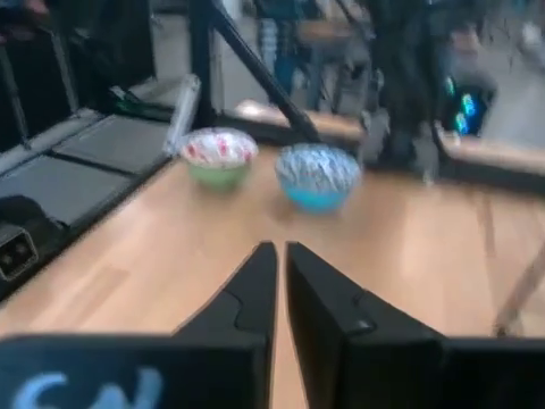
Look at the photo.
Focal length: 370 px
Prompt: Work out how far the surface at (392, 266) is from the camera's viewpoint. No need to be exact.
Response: 485 millimeters.

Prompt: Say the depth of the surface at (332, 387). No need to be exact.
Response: 70 millimeters.

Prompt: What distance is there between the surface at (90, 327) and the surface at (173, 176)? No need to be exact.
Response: 343 millimeters.

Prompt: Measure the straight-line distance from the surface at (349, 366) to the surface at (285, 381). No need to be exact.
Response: 270 millimeters.

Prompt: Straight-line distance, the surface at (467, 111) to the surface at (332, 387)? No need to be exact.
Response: 2489 millimeters.

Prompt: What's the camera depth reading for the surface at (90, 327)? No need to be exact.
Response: 366 millimeters.

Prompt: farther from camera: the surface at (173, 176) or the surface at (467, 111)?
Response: The surface at (467, 111).

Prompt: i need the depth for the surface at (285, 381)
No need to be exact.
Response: 305 millimeters.

